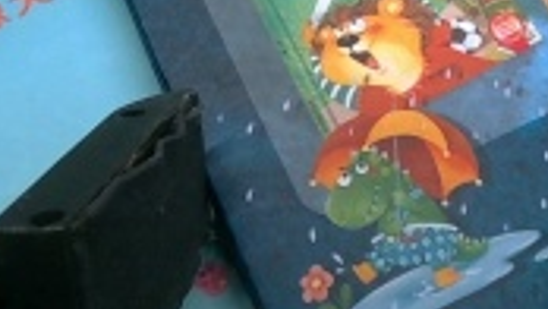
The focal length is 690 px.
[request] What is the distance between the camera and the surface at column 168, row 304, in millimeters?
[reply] 85 mm
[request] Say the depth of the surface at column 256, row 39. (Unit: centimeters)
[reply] 10.2 cm
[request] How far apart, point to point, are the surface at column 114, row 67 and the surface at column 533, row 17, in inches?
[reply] 2.7 in
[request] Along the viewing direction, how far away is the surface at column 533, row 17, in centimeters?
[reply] 10.0 cm
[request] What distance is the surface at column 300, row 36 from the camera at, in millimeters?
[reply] 102 mm
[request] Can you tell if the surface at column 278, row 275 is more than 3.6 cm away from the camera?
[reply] yes
